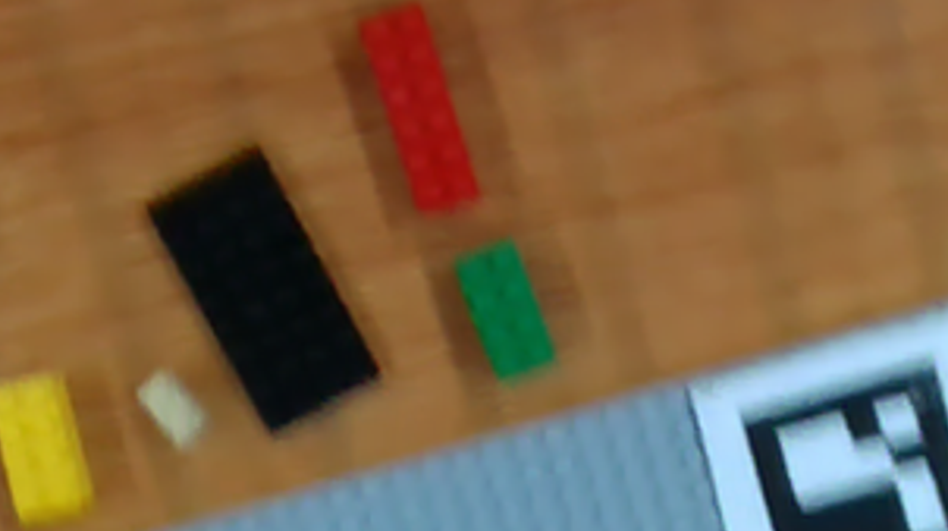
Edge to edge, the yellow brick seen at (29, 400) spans 1.8 cm.
